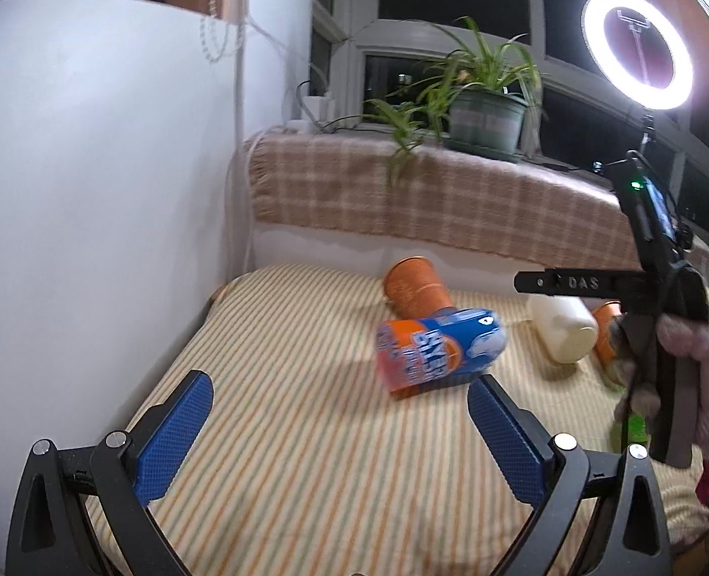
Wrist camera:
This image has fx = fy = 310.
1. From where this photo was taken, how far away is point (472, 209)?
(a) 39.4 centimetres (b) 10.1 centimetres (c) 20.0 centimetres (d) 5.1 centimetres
a
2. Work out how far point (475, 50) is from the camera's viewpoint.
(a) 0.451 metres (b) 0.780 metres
b
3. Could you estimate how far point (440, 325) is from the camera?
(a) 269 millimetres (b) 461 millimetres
a
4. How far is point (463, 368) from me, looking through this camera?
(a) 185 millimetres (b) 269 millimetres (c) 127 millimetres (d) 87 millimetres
b
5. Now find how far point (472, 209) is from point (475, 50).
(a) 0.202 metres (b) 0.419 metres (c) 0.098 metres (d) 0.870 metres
d
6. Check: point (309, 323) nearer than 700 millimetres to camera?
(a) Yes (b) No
a
